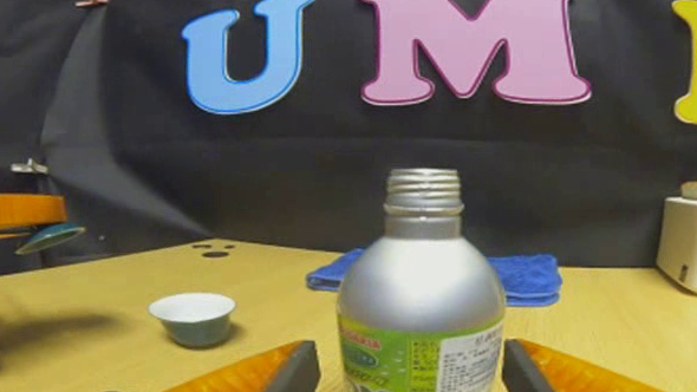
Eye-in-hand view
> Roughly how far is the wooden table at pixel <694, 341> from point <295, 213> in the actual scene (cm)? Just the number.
66.3
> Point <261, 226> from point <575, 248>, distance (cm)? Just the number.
59.1
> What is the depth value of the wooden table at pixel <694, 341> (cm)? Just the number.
18.8
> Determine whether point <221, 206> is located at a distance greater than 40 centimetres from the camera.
yep
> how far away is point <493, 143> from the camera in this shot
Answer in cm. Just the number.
50.6
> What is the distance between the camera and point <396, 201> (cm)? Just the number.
12.2
